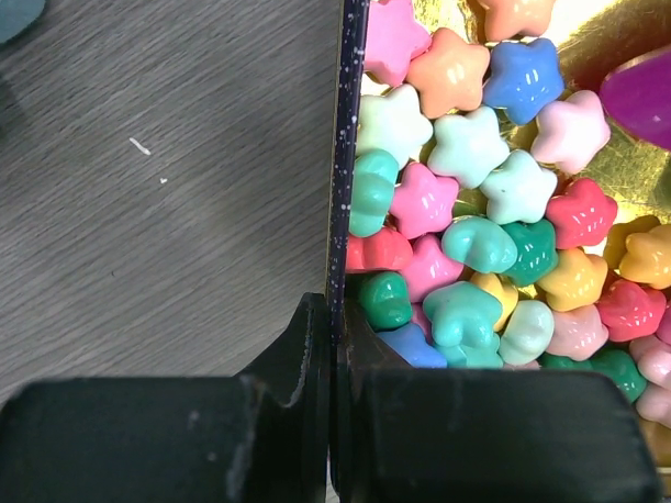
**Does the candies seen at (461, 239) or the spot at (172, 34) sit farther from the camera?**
the spot at (172, 34)

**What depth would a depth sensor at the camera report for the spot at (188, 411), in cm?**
~3.3 centimetres

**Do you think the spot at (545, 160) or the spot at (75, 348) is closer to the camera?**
the spot at (545, 160)

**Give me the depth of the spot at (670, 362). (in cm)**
~16.5 centimetres

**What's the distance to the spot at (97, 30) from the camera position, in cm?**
~18.4 centimetres

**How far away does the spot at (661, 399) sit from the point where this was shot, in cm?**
~16.9 centimetres

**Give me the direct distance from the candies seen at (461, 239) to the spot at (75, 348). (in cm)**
~18.5 centimetres

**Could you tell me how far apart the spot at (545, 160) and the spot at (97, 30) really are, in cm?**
~19.0 centimetres

